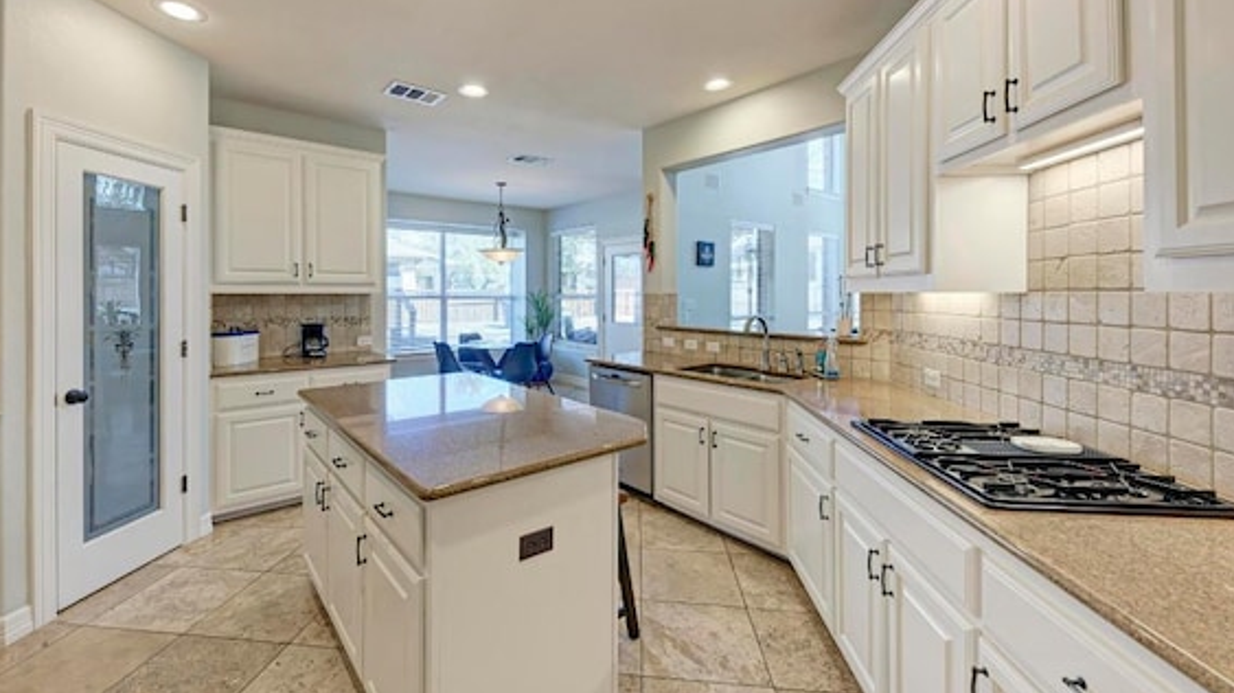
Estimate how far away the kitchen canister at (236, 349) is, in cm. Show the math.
Endpoints: (211, 349), (259, 349)
True size ≈ 29.9 cm
Size in the image = 259 - 211 = 48 px
Focal length ≈ 550 px
Depth = focal length * true size / size in the image = 550 * 29.9 / 48 = 342.6 cm
